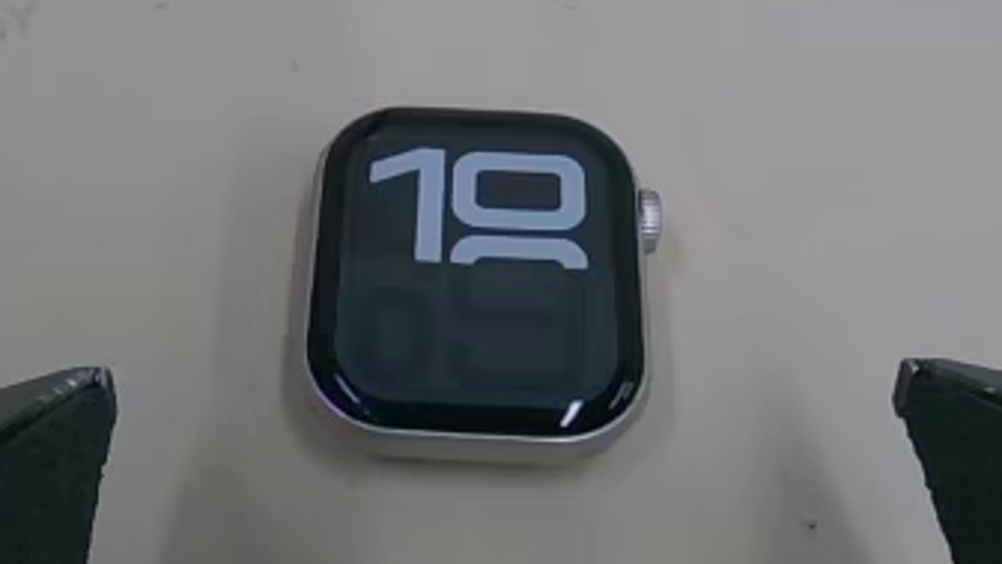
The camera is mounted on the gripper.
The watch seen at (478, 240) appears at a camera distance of 13 cm.
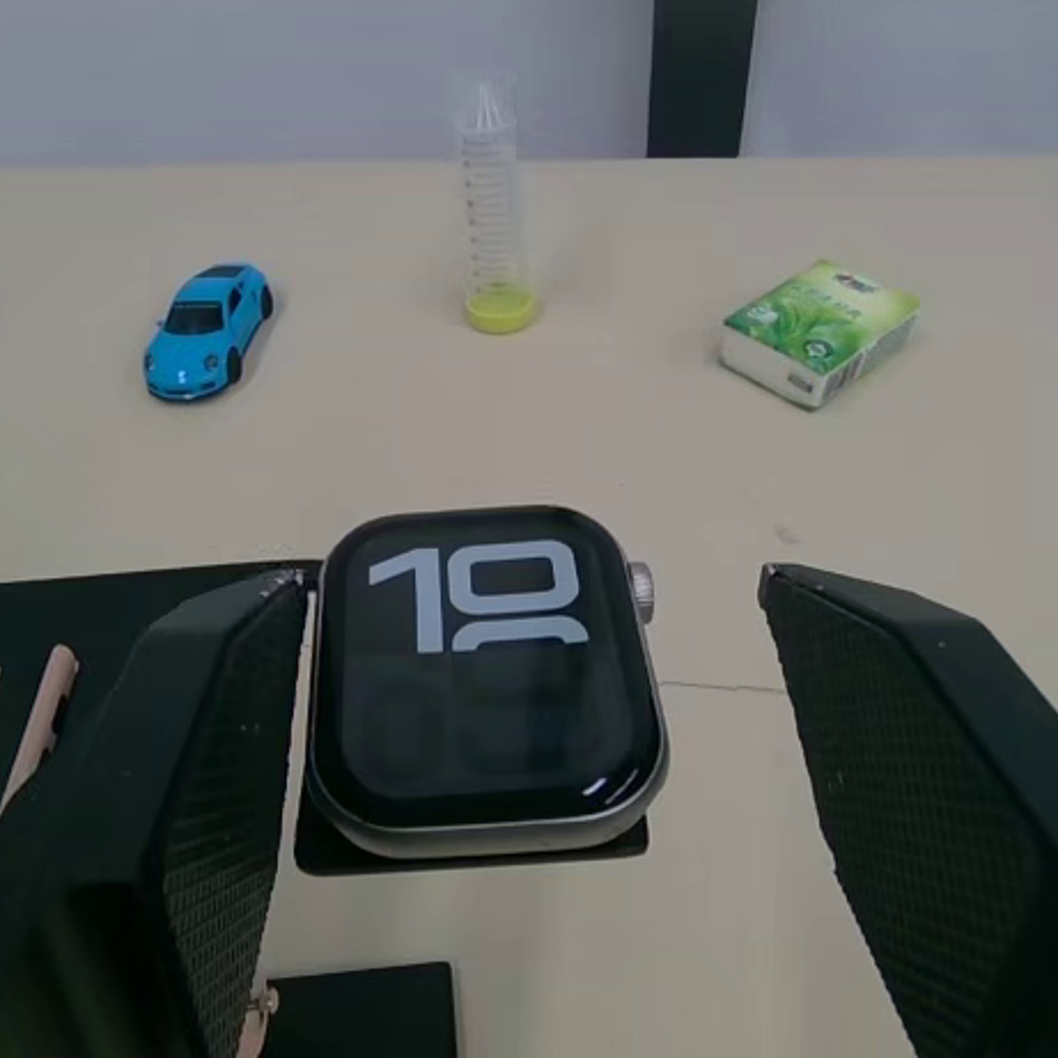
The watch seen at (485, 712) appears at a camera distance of 9 cm.
